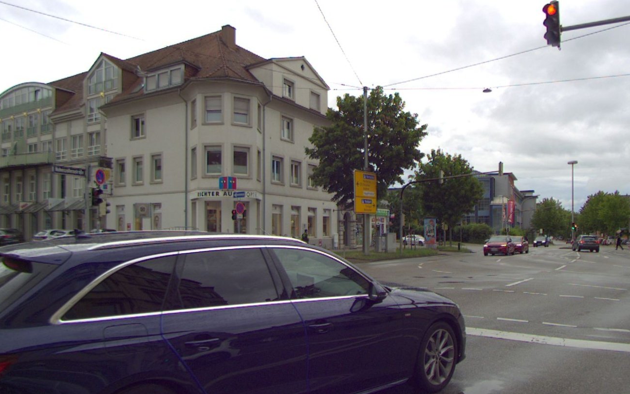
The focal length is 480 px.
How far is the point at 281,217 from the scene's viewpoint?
3735cm

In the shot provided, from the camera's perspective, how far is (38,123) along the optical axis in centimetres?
4640

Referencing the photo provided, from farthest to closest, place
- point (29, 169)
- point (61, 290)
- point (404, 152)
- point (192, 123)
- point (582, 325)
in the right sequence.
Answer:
point (29, 169) > point (192, 123) > point (404, 152) > point (582, 325) > point (61, 290)

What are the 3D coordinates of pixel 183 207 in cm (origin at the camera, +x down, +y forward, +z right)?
(71, 3376, -928)

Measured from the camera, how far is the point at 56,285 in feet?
8.23

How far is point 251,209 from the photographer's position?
3274 cm

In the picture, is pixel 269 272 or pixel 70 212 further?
pixel 70 212

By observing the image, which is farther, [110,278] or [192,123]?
[192,123]

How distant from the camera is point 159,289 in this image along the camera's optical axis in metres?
2.84

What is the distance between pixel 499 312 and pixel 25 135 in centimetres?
5088

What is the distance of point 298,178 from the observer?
39617 mm

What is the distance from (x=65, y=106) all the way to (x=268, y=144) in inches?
803

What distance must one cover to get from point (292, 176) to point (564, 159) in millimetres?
37471

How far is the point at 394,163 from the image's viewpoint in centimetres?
3153

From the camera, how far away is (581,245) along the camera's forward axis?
43725mm

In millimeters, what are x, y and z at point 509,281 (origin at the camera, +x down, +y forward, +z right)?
(2230, 13101, 5348)

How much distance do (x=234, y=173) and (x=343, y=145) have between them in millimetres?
7498

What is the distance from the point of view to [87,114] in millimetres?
43211

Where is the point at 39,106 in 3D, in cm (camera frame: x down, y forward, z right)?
(-822, 4619, -2634)

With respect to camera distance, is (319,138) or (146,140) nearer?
(319,138)

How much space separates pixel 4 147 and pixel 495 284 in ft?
174

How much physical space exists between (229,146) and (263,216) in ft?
19.5

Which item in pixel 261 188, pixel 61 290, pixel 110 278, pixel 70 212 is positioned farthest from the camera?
pixel 70 212
